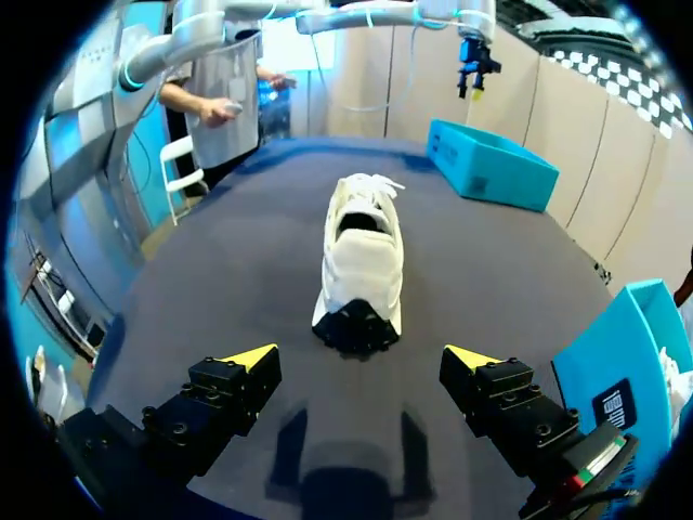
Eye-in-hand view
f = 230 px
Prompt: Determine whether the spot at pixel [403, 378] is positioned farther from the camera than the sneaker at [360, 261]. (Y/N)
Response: Y.

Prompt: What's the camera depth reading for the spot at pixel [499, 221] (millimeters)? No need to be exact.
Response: Roughly 425 millimetres.

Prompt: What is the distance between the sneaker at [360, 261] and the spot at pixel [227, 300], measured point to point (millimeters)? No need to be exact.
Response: Roughly 196 millimetres.

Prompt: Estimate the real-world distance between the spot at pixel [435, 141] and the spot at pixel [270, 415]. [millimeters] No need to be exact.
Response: Roughly 778 millimetres.

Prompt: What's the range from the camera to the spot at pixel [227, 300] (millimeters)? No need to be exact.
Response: Roughly 249 millimetres.

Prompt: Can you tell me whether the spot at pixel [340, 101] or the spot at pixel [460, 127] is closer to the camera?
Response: The spot at pixel [460, 127].

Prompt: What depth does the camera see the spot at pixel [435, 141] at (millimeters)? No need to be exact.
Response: Roughly 628 millimetres.

